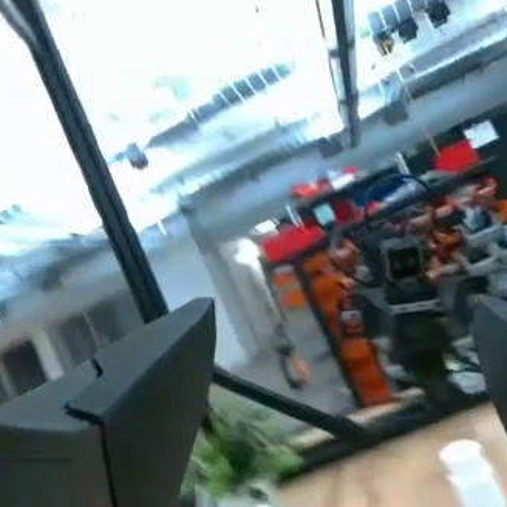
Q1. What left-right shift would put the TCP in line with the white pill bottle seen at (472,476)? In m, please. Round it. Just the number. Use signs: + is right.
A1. 0.15

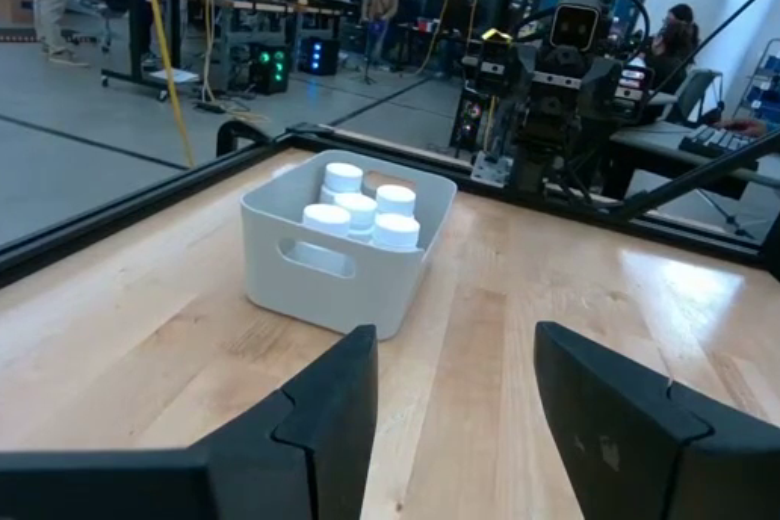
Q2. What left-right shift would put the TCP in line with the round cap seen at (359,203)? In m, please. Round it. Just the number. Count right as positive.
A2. -0.05

